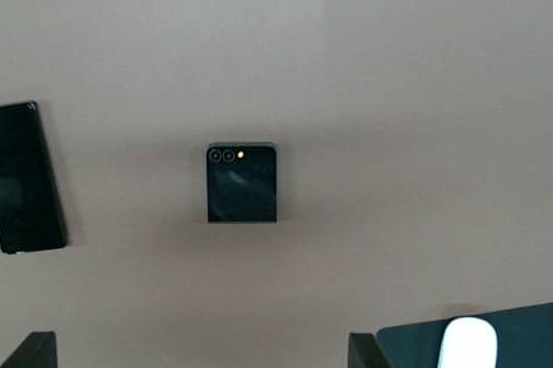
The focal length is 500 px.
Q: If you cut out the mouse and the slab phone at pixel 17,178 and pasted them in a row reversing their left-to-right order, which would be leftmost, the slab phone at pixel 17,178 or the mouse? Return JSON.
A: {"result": "the mouse"}
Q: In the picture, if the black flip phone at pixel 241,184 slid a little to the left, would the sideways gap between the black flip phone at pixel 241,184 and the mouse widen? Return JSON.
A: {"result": "yes"}
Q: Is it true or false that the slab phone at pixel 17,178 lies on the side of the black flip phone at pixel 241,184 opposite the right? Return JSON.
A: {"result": "true"}
